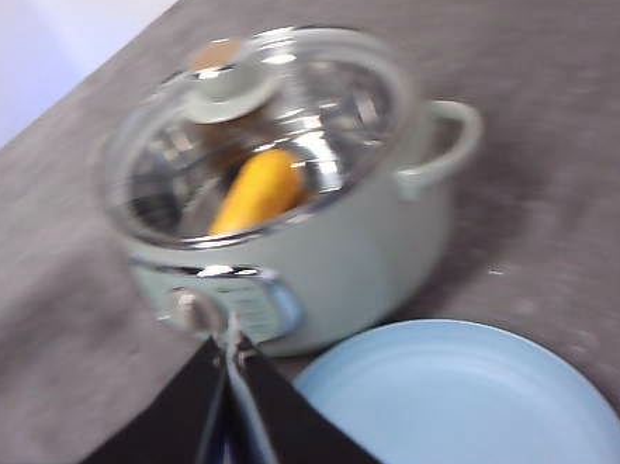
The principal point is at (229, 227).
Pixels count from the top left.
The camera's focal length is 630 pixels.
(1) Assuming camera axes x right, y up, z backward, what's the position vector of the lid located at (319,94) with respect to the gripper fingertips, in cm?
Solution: [7.3, 13.3, -37.6]
